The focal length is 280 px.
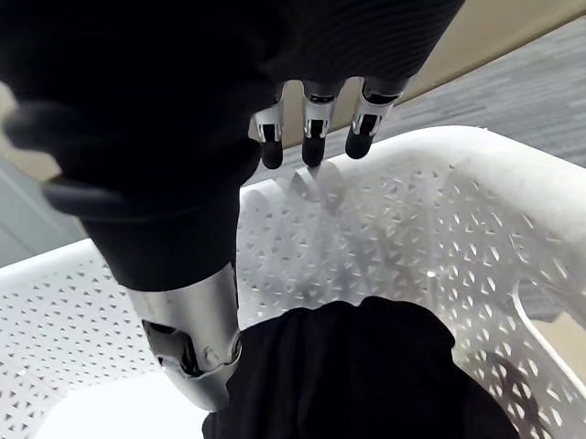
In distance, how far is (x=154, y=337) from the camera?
61 mm

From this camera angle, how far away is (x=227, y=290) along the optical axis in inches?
2.49

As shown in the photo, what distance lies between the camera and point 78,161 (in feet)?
0.138

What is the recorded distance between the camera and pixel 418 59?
0.230 feet

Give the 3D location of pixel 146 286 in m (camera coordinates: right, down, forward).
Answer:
(-0.027, 0.011, 0.054)

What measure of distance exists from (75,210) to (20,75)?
0.064 ft

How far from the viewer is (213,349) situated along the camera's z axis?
0.216 feet

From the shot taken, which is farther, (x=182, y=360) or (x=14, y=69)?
(x=182, y=360)

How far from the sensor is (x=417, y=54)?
6.7cm

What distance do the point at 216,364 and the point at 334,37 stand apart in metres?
0.079

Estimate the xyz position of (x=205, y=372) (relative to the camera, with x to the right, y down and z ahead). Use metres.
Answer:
(-0.019, 0.035, 0.067)

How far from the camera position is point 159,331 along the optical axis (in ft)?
0.196

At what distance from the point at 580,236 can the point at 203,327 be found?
0.318 ft

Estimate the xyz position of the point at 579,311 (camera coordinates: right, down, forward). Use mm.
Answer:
(87, 24, 80)

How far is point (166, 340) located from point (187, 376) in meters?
0.012

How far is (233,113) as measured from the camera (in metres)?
0.049

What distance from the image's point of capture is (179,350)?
0.062 meters

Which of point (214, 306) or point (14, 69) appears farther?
point (214, 306)

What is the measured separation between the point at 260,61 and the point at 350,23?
22 mm

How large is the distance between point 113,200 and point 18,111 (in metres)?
0.018
